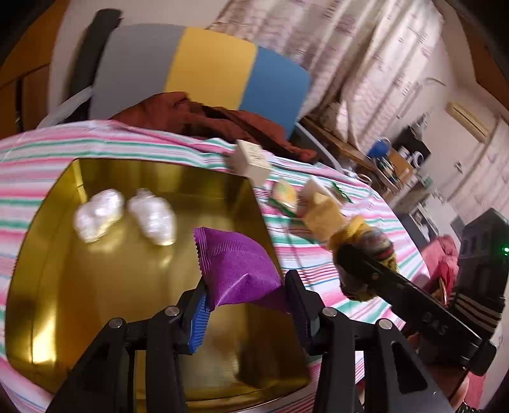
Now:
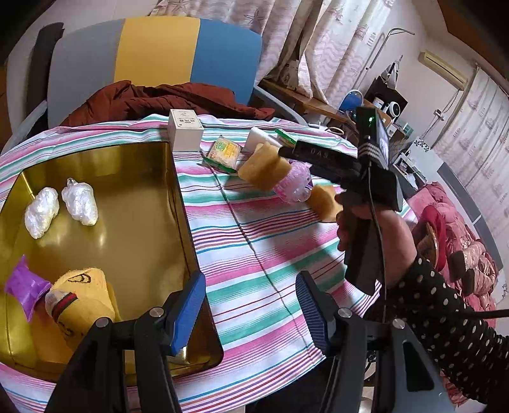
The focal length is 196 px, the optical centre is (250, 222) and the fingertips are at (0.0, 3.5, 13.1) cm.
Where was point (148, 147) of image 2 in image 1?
[226, 179]
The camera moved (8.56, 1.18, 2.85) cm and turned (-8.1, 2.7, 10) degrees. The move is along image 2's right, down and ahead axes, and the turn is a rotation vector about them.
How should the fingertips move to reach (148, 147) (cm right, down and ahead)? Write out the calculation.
Match in image 1: (226, 179)
Lens distortion: too large to triangulate
Estimated depth ~ 23.9 cm
Right of the camera ~ -14.6 cm
Down from the camera ~ -10.7 cm
From the fingertips = (right, down, depth) - fingertips = (-14.6, -10.7, 23.9) - (0.0, 3.5, 13.1) = (-14.6, -14.2, 10.8) cm
Is that point where the fingertips would close? no
